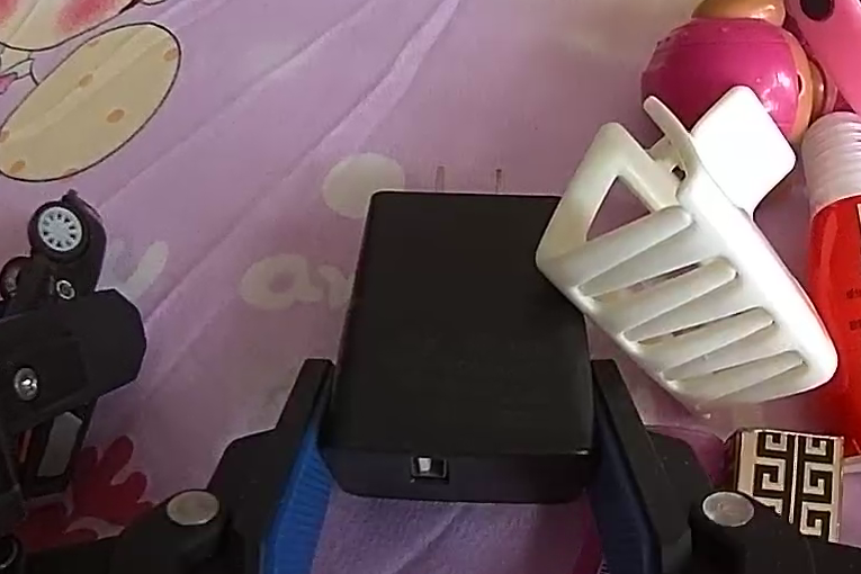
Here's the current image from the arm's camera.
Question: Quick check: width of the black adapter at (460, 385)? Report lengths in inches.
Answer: 1.5 in.

